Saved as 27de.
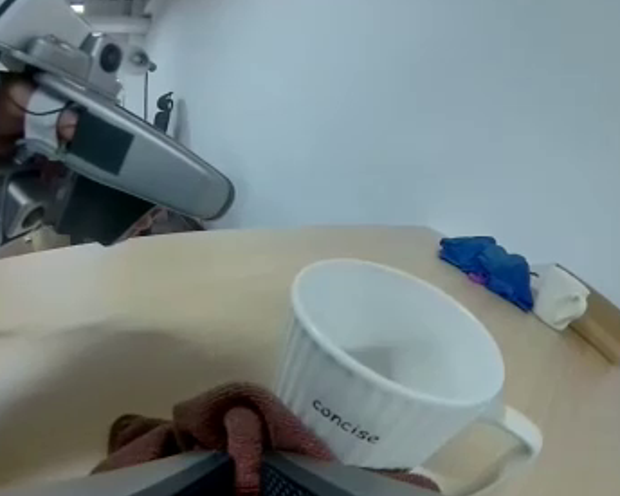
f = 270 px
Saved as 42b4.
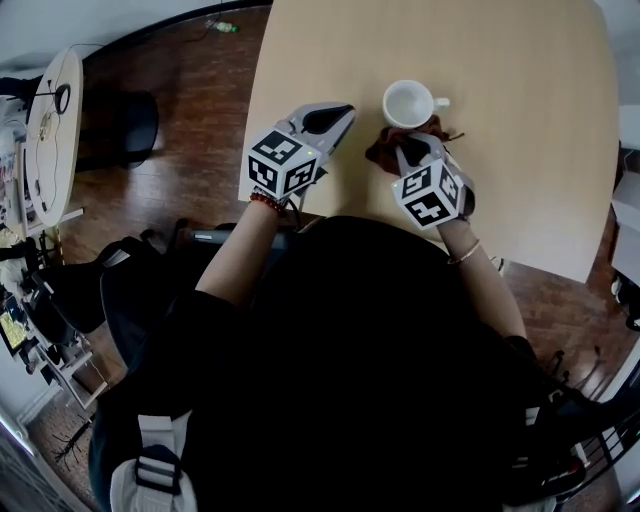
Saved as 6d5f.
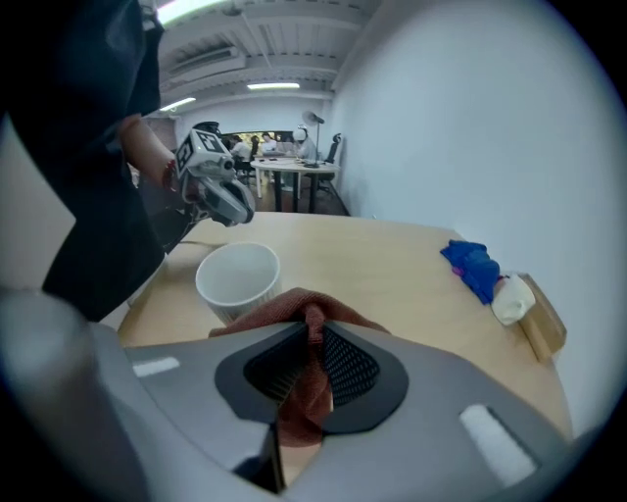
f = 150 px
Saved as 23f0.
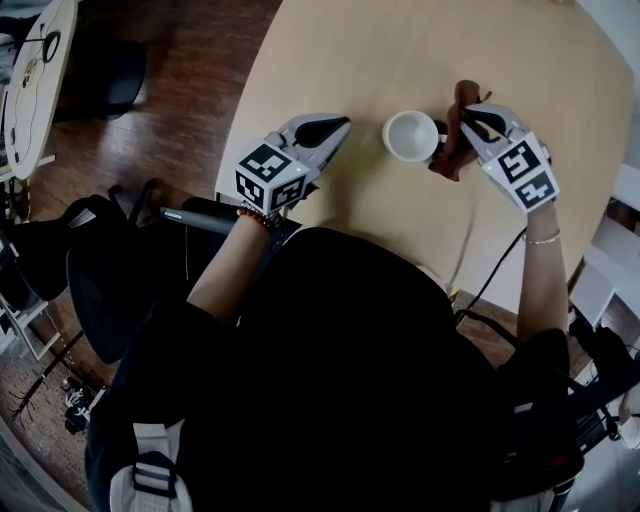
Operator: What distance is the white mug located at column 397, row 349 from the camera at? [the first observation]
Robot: 14.6 cm
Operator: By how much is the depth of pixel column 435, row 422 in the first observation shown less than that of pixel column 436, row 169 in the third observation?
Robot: 56.4 cm
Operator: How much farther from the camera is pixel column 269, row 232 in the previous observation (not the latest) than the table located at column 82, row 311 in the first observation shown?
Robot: 19.3 cm
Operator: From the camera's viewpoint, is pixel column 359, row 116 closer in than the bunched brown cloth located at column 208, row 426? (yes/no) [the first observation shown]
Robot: No
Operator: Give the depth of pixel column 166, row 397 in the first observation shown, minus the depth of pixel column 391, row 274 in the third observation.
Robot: -15.8 cm
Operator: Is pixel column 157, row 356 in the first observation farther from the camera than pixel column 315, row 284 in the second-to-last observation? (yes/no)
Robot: No
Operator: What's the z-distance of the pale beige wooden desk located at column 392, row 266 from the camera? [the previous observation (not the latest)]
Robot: 31.3 cm
